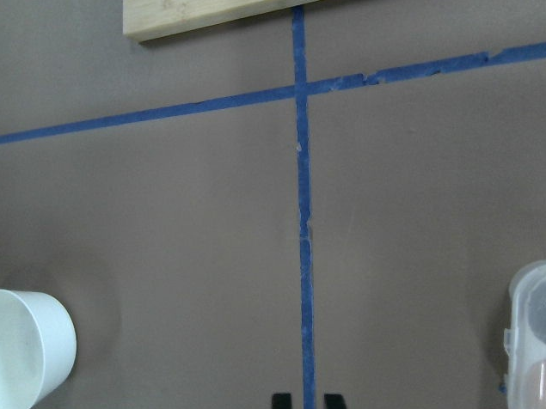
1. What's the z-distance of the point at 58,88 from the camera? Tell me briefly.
I'd estimate 41.0 centimeters.
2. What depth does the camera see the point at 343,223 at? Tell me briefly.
It's 29.3 centimeters away.
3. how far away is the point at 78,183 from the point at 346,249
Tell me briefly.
The distance is about 27.5 centimeters.
